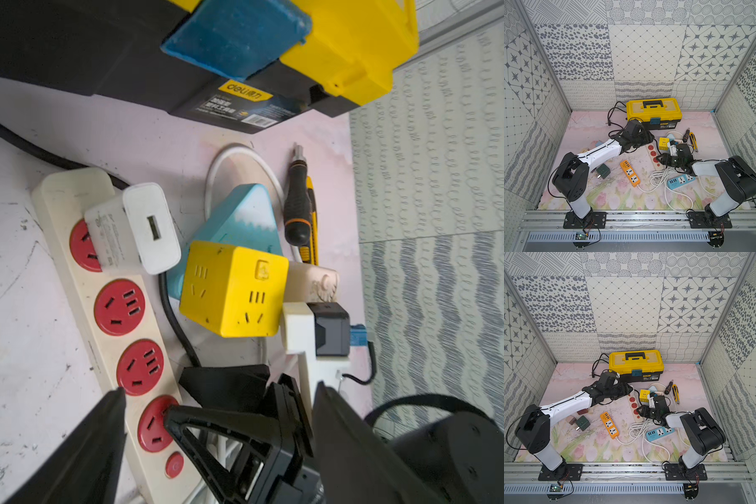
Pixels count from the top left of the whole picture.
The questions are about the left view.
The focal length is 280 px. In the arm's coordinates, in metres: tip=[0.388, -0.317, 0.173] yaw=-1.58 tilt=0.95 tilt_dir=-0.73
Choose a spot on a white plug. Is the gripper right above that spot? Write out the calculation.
White plug: pixel (137, 227)
Spot straight below the gripper: (80, 351)
Error right in the picture ≈ -0.004 m
Error up in the picture ≈ 0.069 m
Picture right, in the arm's axes = (cos(yaw), sin(yaw)) = (cos(-1.58), sin(-1.58)) = (-0.009, -1.000)
Picture up, in the arm's axes = (-sin(yaw), cos(yaw)) = (1.000, -0.009)
Move = error right × picture right + error up × picture up = -0.004 × (-0.009, -1.000) + 0.069 × (1.000, -0.009) = (0.069, 0.003) m
Goal = tip + move = (0.388, -0.317) + (0.069, 0.003) = (0.457, -0.314) m
Length of the move = √(0.069² + 0.003²) = 0.069 m
Lined up (within 0.02 m)? 0.069 ≥ 0.02, so no
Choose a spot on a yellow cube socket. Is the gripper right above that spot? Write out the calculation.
Yellow cube socket: pixel (233, 290)
Spot straight below the gripper: (80, 351)
Error right in the picture ≈ 0.068 m
Error up in the picture ≈ 0.041 m
Picture right, in the arm's axes = (cos(yaw), sin(yaw)) = (cos(-1.58), sin(-1.58)) = (-0.009, -1.000)
Picture up, in the arm's axes = (-sin(yaw), cos(yaw)) = (1.000, -0.009)
Move = error right × picture right + error up × picture up = 0.068 × (-0.009, -1.000) + 0.041 × (1.000, -0.009) = (0.040, -0.068) m
Goal = tip + move = (0.388, -0.317) + (0.040, -0.068) = (0.428, -0.385) m
Length of the move = √(0.040² + (-0.068)²) = 0.079 m
Lined up (within 0.02 m)? 0.079 ≥ 0.02, so no
